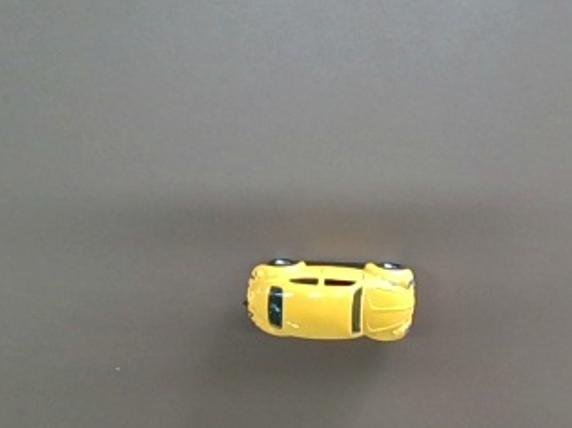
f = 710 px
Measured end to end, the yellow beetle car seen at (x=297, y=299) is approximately 10.3 cm.
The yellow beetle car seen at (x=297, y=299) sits 42.3 cm from the camera.
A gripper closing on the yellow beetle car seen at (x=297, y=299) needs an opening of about 4.7 cm.
